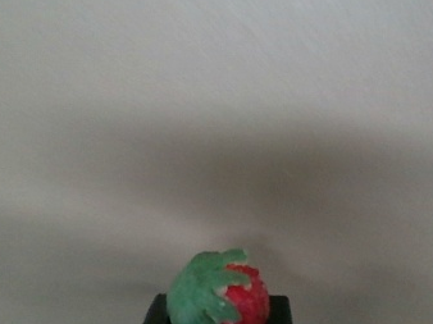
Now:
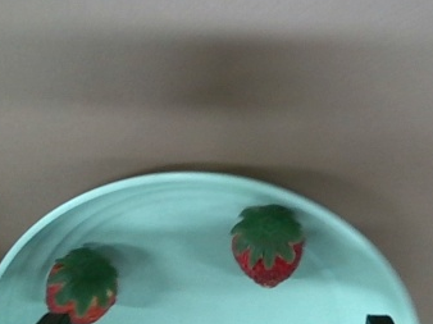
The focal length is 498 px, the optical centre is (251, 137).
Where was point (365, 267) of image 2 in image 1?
out of view
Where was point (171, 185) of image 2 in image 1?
out of view
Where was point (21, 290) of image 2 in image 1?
out of view
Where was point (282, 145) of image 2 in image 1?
out of view
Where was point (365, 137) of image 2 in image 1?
out of view
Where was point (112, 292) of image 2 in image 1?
out of view
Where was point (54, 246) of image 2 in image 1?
out of view
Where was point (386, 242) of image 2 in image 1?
out of view
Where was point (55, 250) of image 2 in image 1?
out of view
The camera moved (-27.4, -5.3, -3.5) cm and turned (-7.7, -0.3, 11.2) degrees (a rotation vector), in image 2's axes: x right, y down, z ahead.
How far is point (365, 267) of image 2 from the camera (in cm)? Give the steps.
Same point in image 1: out of view, so can't triangulate
Depth ≈ 21.3 cm
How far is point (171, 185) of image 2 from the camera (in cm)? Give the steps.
Same point in image 1: out of view, so can't triangulate
Depth ≈ 20.3 cm
